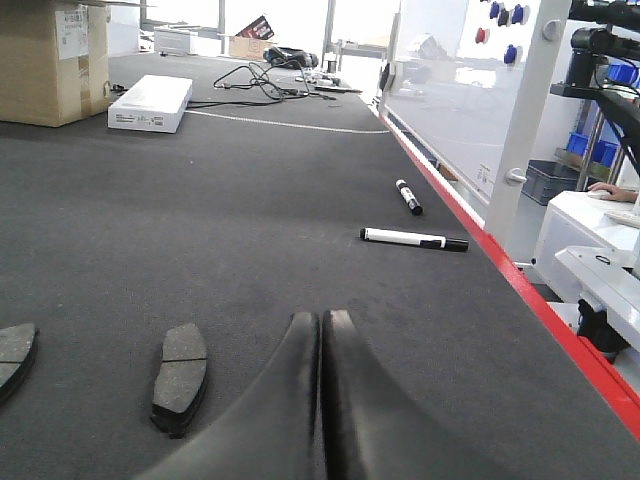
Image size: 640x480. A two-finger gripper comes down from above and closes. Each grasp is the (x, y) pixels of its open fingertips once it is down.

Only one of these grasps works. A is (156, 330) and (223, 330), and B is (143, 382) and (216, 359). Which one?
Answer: B

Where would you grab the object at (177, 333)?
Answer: [[145, 375], [221, 374]]

